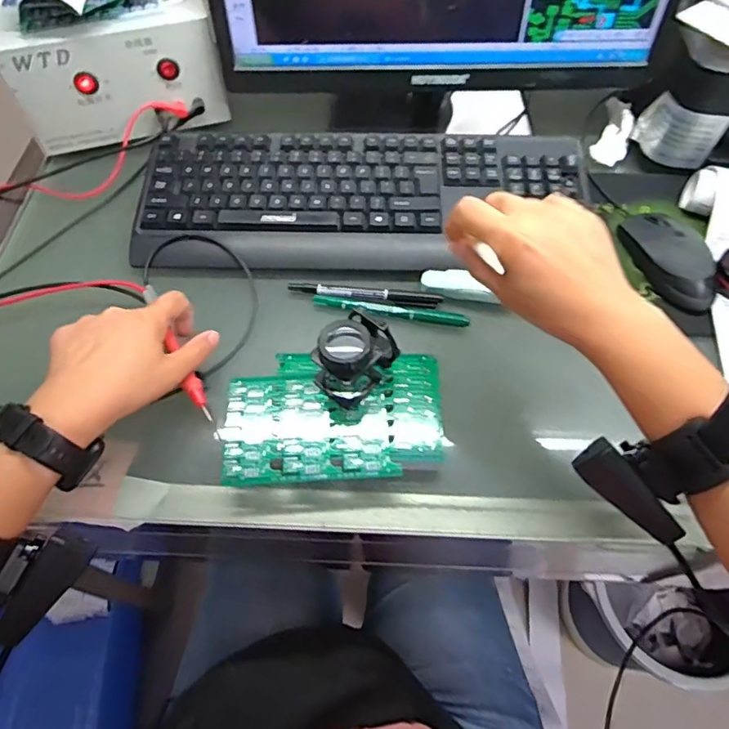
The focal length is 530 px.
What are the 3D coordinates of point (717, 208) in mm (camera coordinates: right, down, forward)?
(337, -149, 510)

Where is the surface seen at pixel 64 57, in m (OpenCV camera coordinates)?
(-0.282, -0.289, 0.503)

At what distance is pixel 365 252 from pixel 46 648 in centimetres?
94.1

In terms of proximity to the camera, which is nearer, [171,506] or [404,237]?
[171,506]

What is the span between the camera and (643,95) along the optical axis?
0.549 meters

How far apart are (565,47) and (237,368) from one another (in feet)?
1.450

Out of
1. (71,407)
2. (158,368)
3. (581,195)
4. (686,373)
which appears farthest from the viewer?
(581,195)

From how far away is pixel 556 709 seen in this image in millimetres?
914

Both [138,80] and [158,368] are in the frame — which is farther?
[138,80]

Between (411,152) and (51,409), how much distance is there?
393 millimetres

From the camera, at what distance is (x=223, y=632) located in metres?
0.558

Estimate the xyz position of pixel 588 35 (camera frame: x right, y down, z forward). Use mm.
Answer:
(216, -316, 514)

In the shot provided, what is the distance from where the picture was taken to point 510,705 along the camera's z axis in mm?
512

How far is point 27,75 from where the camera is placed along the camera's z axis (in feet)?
1.658

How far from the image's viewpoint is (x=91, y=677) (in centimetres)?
91.8

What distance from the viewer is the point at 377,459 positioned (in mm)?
387

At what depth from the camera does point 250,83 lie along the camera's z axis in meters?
0.561

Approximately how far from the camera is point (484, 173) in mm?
523

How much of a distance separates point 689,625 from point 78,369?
0.956 m

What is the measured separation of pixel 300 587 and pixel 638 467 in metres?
0.380

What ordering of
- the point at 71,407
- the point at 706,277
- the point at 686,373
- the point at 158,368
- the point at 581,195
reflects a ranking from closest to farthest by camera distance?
the point at 686,373, the point at 71,407, the point at 158,368, the point at 706,277, the point at 581,195

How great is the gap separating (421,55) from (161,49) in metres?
0.256
